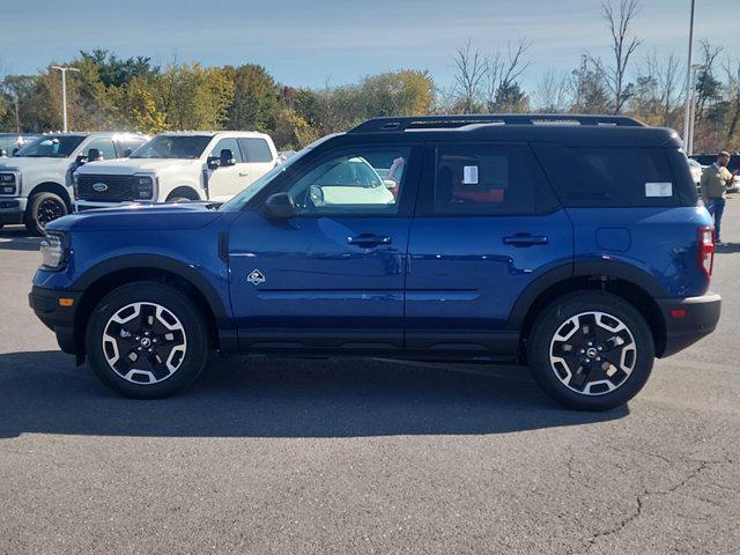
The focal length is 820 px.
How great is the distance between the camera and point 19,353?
7023 mm

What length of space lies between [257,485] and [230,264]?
68.7 inches

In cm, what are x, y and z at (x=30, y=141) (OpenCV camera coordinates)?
(-700, -280, 1694)

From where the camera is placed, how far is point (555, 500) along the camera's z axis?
4.16 m

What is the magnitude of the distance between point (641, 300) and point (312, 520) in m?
2.97

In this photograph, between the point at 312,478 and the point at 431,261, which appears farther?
the point at 431,261

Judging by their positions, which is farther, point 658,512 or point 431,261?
point 431,261

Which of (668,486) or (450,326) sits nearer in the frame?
(668,486)

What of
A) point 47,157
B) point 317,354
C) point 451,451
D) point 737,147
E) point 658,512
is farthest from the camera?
point 737,147

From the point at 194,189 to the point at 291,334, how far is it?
29.0 ft

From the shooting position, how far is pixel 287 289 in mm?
5555

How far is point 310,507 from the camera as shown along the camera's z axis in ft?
13.3

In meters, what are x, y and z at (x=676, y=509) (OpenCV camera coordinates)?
(1.52, 1.15, 4.07)

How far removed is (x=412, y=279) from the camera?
5.50 meters

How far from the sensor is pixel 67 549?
362 cm

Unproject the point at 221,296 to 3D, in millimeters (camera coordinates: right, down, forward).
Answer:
(-1011, 130, 5586)

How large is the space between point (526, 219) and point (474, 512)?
88.2 inches

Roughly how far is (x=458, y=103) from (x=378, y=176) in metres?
19.7

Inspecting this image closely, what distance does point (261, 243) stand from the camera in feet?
18.2

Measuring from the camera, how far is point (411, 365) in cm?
680

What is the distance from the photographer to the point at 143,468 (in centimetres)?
454

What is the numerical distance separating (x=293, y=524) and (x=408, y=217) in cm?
239

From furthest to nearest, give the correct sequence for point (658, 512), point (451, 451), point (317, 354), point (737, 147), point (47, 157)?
1. point (737, 147)
2. point (47, 157)
3. point (317, 354)
4. point (451, 451)
5. point (658, 512)
